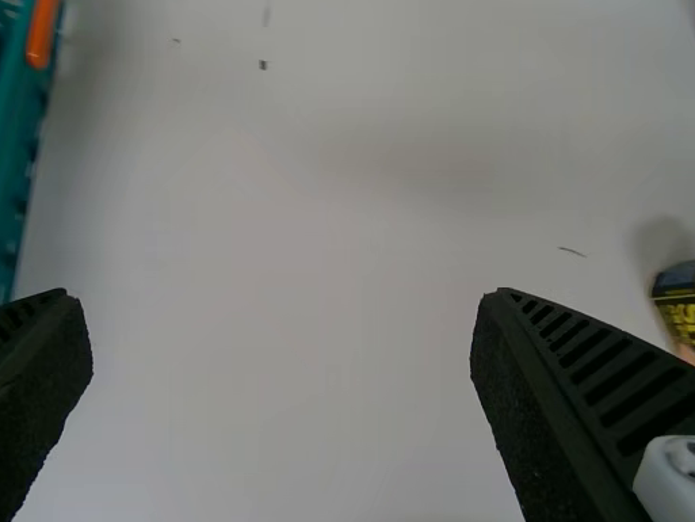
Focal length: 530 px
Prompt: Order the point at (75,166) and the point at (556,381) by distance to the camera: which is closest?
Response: point at (556,381)

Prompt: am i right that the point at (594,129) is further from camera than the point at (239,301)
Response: yes

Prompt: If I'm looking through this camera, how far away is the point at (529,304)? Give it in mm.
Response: 107

